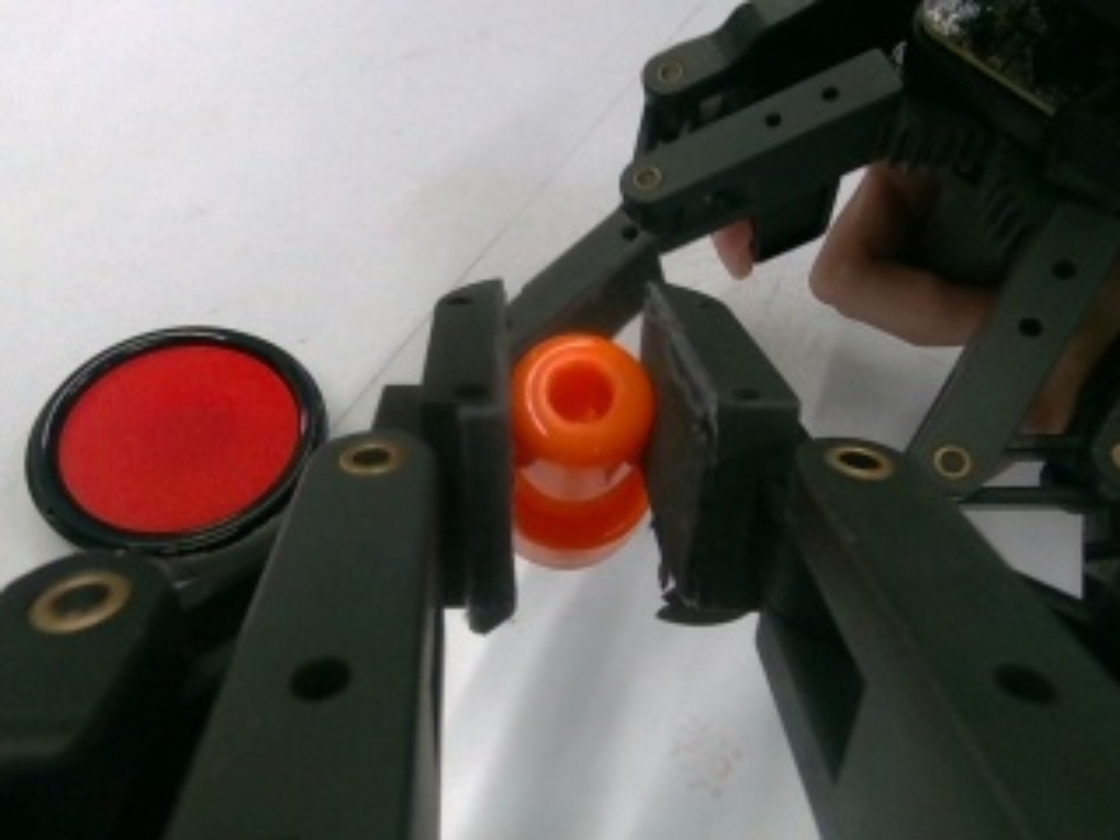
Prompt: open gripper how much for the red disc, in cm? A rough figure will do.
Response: 5 centimetres

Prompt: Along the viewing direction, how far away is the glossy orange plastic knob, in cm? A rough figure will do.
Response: 11 centimetres

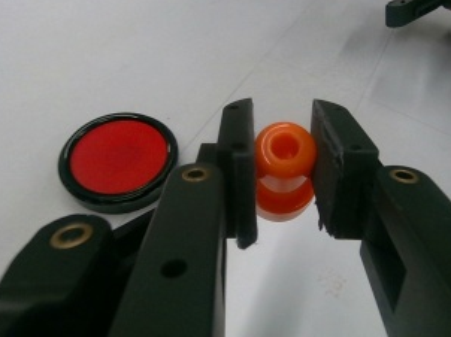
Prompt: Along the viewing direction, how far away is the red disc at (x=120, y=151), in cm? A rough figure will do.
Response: 20 centimetres

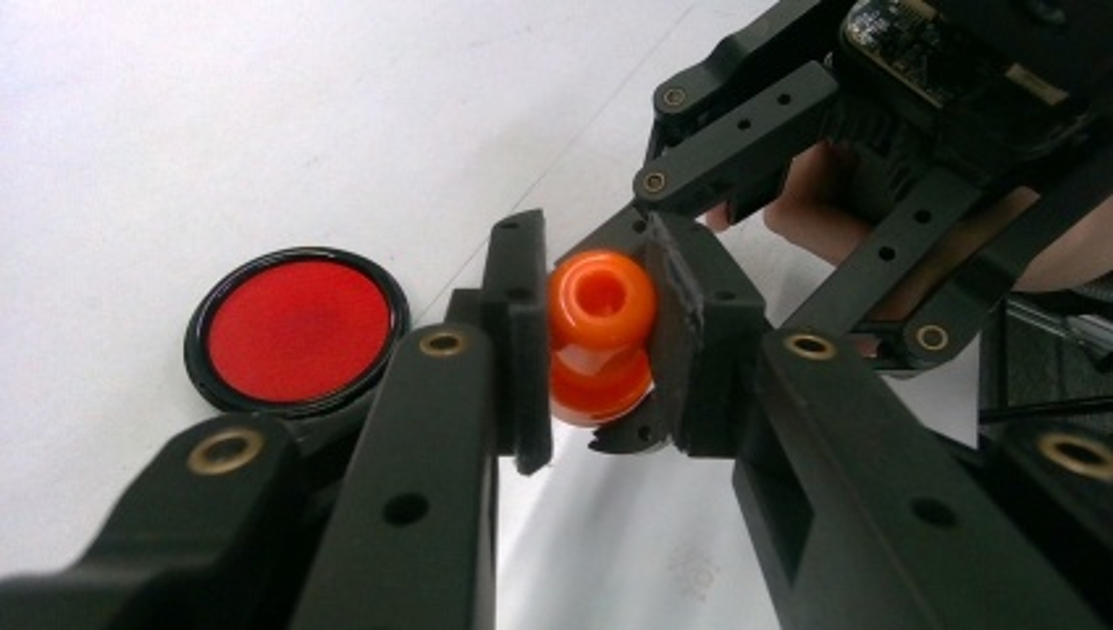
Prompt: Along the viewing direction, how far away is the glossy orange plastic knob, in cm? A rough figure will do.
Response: 10 centimetres

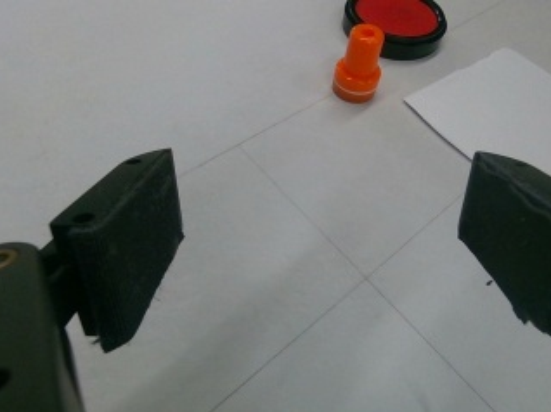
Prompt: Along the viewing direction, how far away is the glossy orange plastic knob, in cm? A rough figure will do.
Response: 20 centimetres

